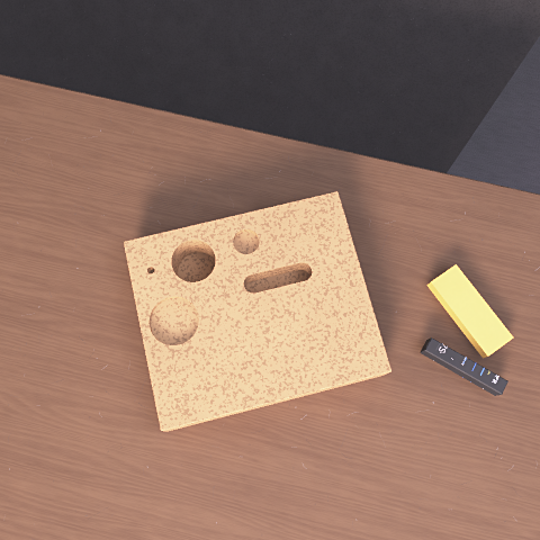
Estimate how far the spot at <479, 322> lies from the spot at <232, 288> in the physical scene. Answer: 19.6cm
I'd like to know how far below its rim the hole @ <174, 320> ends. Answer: 0.6cm
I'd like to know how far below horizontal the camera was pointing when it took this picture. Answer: 75 degrees
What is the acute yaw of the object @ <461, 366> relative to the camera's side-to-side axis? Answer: 31 degrees
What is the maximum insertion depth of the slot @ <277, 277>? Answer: 2.2cm
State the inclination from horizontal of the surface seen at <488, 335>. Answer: 0 degrees
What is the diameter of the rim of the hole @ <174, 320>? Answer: 3.7cm
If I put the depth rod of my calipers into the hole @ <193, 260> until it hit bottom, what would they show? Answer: 3.4cm
